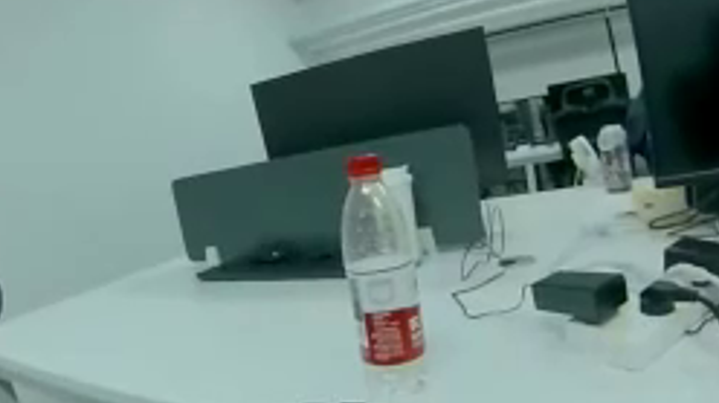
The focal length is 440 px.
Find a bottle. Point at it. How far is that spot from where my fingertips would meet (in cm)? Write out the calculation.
Where the fingertips would meet: at (318, 399), depth ≈ 10.7 cm
Bottle: at (381, 273), depth ≈ 37.7 cm
Ahead = object depth - fingertip depth = 37.7 - 10.7 = 27.0 cm
Right of the fingertips ≈ 3.8 cm
Down from the fingertips ≈ 1.8 cm
Total distance = √(ahead² + right² + down²) = √(27.0² + 3.8² + 1.8²) = 27.3 cm
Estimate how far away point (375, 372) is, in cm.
39.1
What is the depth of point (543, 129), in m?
3.53
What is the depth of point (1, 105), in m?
1.38
